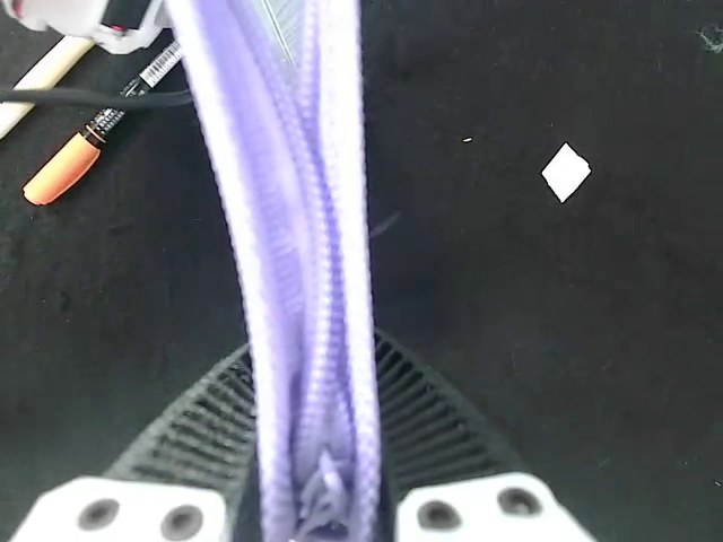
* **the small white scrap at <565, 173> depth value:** 27.3 cm.
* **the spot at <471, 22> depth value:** 26.5 cm.
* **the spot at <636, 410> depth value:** 28.5 cm.
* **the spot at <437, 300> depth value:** 27.5 cm.
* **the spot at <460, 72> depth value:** 26.6 cm.
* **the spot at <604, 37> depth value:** 26.9 cm.
